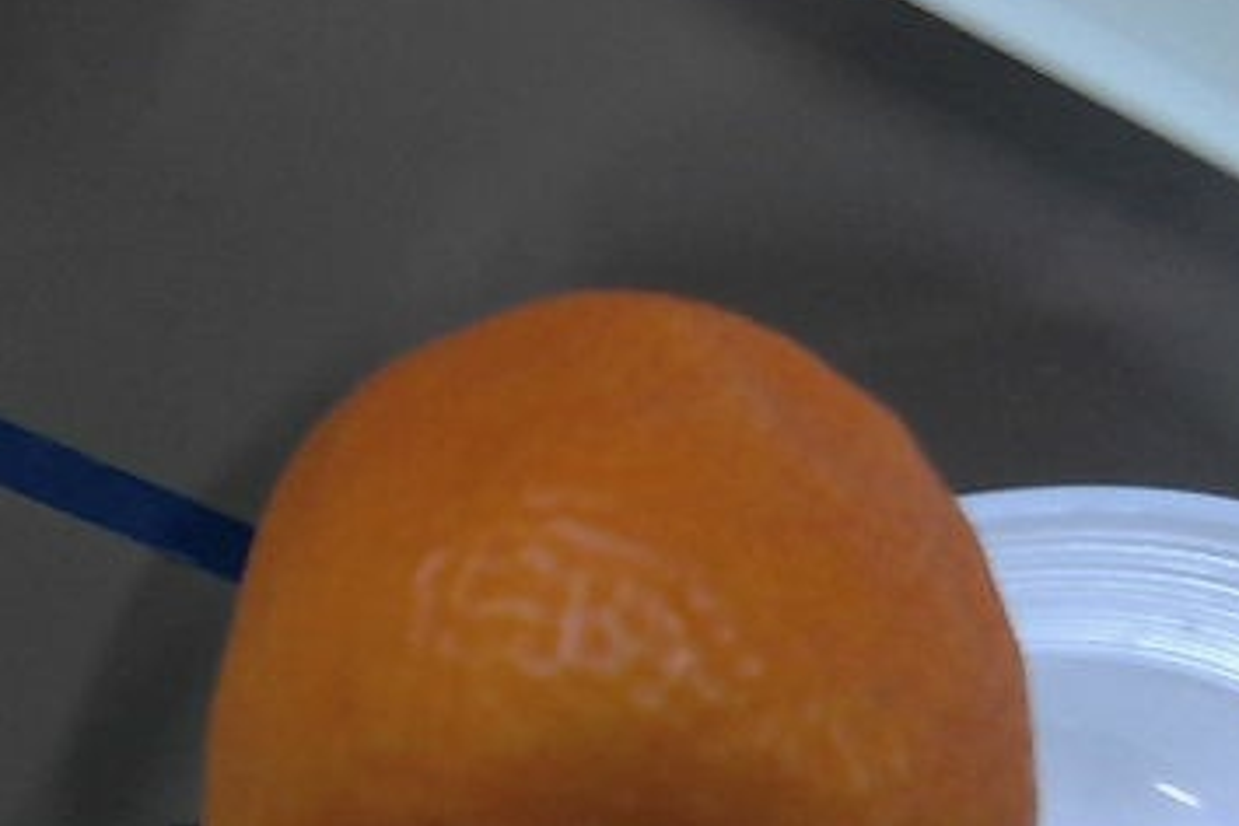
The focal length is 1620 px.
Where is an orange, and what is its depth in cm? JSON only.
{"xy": [621, 775], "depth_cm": 10.8}
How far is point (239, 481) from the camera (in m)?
0.24
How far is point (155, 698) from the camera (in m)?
0.25
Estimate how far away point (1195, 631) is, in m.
0.23
